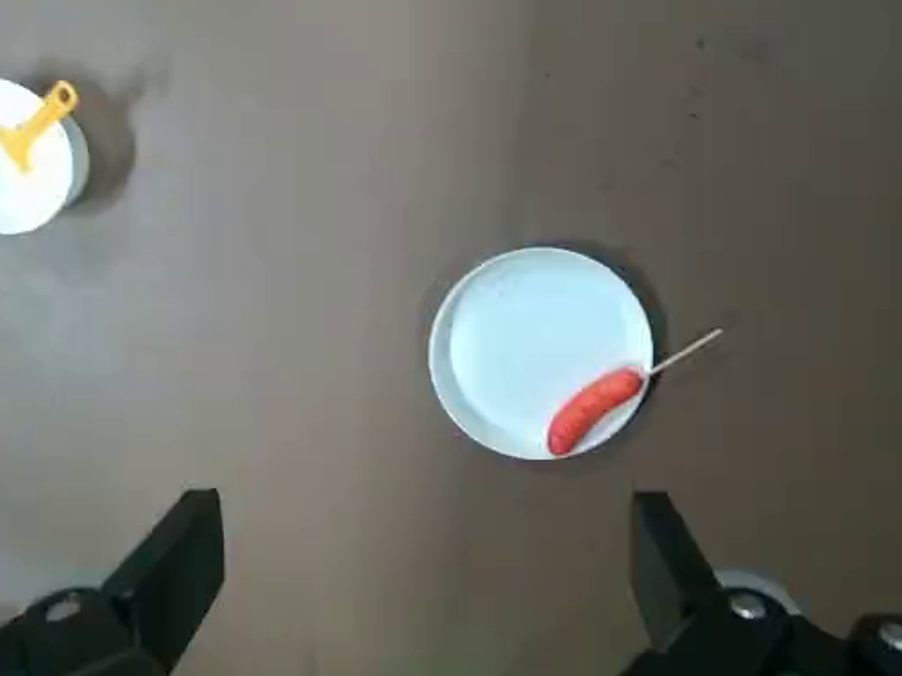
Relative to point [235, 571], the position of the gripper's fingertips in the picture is higher.
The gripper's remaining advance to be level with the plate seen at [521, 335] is 42 cm.
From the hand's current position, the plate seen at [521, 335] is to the right.
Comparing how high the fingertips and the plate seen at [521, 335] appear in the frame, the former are lower.
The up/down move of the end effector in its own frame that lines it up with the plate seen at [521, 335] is 6 cm down.
